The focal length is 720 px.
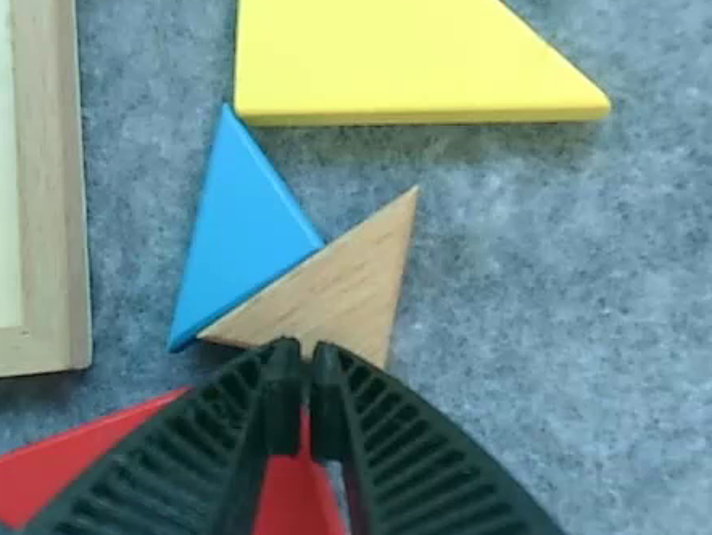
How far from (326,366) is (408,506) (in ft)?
0.102

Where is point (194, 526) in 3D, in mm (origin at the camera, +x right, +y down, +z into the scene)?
(-18, 29, 85)

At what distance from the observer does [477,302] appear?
0.133m

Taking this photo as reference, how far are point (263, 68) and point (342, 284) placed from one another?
0.042 metres

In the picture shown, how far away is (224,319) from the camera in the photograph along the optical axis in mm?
124

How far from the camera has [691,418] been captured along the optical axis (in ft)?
0.421

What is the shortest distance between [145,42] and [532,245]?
8.5 centimetres

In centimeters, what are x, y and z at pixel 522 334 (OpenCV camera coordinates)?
(3.0, 1.2, 13.2)

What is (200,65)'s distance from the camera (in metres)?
0.141

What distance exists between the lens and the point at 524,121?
0.425ft

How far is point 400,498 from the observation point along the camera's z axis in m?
0.087

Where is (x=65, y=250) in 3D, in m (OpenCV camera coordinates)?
(-0.053, -0.003, 0.132)

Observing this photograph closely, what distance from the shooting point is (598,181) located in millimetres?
132

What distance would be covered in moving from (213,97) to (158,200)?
0.023 metres

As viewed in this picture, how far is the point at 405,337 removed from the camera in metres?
0.134

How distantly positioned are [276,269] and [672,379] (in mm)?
71

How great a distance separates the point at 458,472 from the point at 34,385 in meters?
0.088

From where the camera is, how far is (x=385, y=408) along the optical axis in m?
0.106
